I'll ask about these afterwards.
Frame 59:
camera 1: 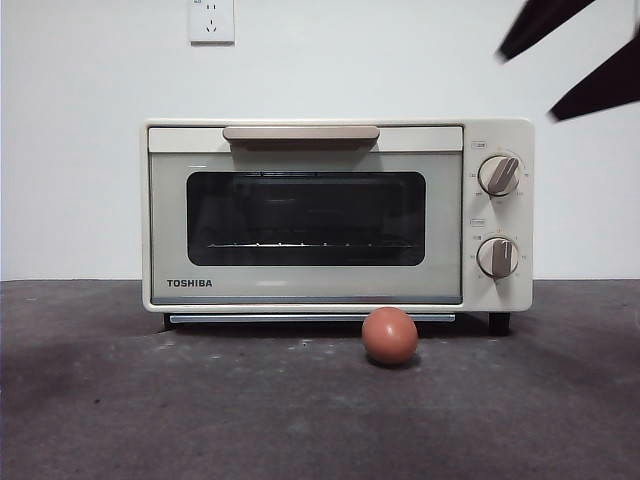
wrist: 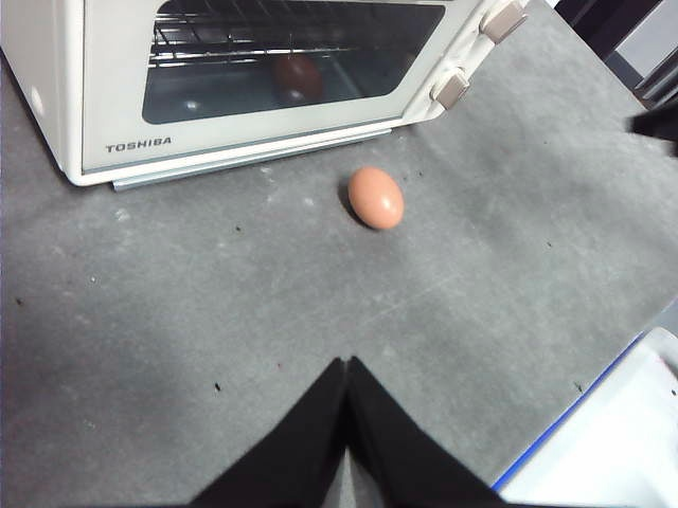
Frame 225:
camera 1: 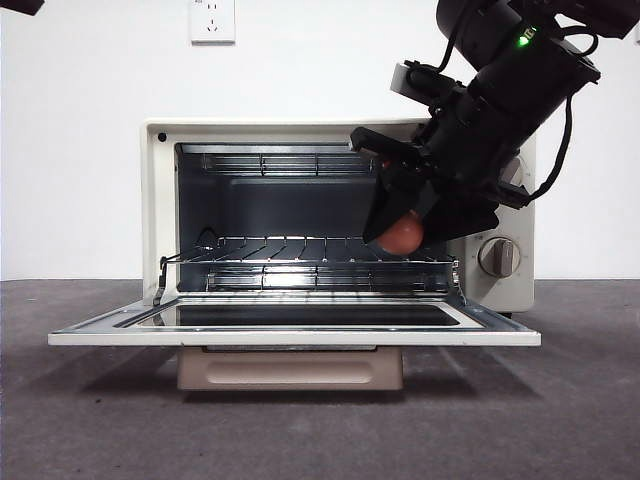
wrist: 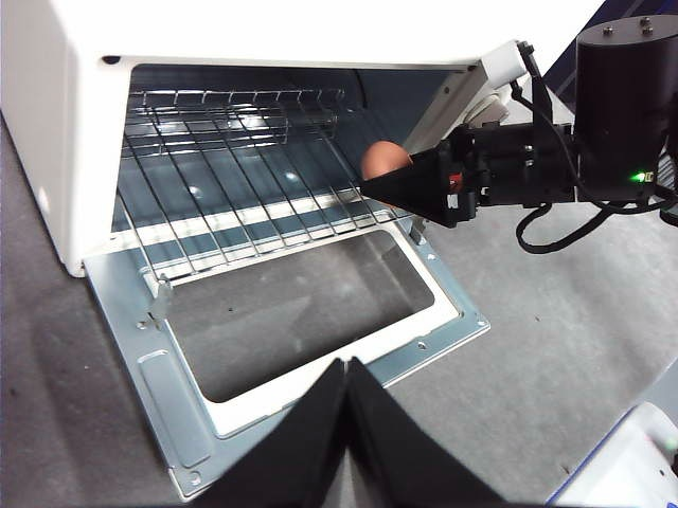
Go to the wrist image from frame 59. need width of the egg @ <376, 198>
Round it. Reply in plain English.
From the image, the width of the egg @ <376, 198> is estimated at 5 cm.

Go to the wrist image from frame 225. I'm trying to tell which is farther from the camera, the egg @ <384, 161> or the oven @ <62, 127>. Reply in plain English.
Comparing the egg @ <384, 161> with the oven @ <62, 127>, the object at greater depth is the egg.

